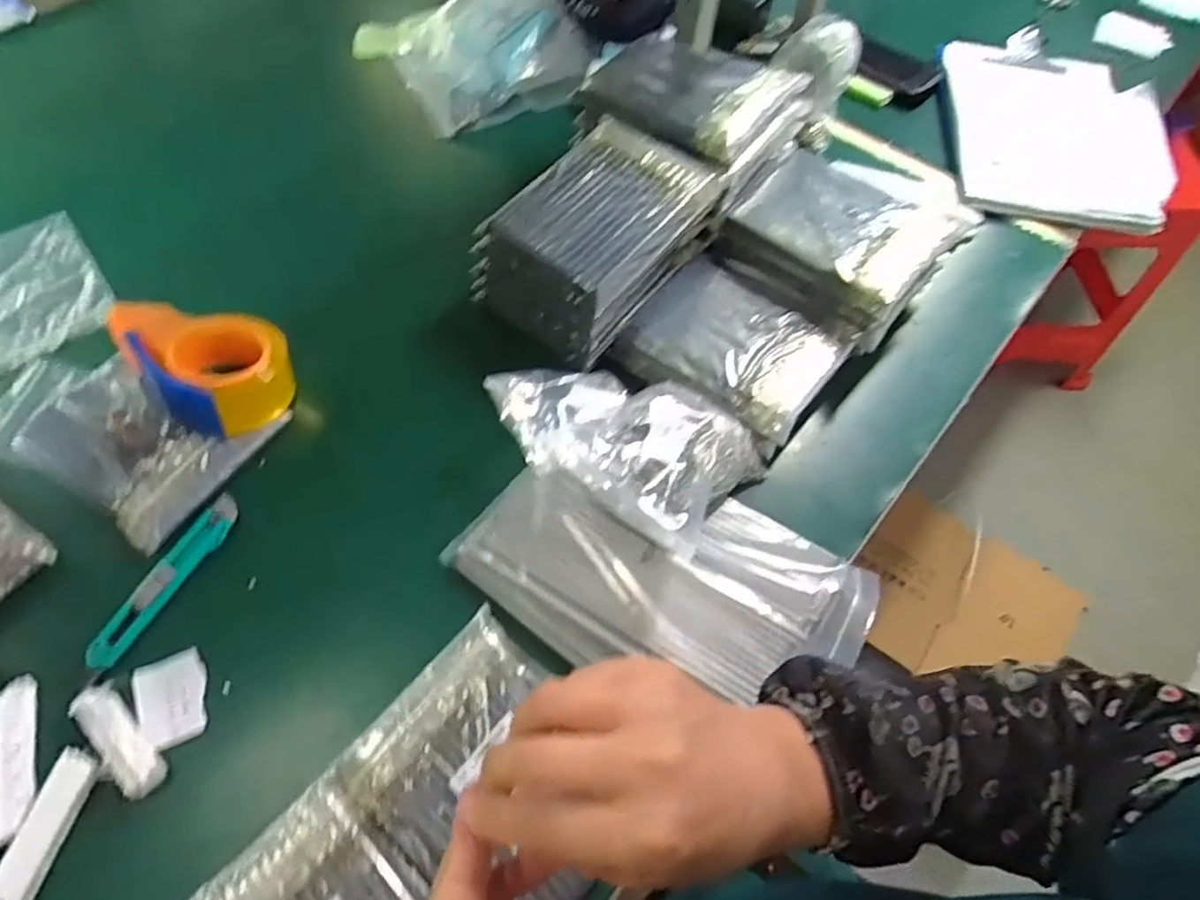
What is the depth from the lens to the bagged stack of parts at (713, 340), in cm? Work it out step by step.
Opposite edges: (646, 302), (810, 403)
Actual size across the line of sight ~ 18.0 cm
Apparent size = sqrt((810 - 646)**2 + (403 - 302)**2) = 193 px
Focal length ~ 670 px
Depth = focal length * actual size / apparent size = 670 * 18.0 / 193 = 62.5 cm
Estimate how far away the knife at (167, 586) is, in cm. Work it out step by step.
Opposite edges: (234, 501), (86, 670)
Actual size across the line of sight ~ 17.8 cm
Apparent size = sqrt((234 - 86)**2 + (670 - 501)**2) = 225 px
Depth = focal length * actual size / apparent size = 670 * 17.8 / 225 = 53.0 cm
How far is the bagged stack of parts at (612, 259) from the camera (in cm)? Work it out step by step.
Opposite edges: (674, 147), (510, 326)
Actual size across the line of sight ~ 23.2 cm
Apparent size = sqrt((674 - 510)**2 + (326 - 147)**2) = 243 px
Depth = focal length * actual size / apparent size = 670 * 23.2 / 243 = 64.0 cm
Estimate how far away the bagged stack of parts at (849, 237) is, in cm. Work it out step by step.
Opposite edges: (764, 176), (920, 288)
Actual size across the line of sight ~ 18.6 cm
Apparent size = sqrt((920 - 764)**2 + (288 - 176)**2) = 192 px
Depth = focal length * actual size / apparent size = 670 * 18.6 / 192 = 64.9 cm
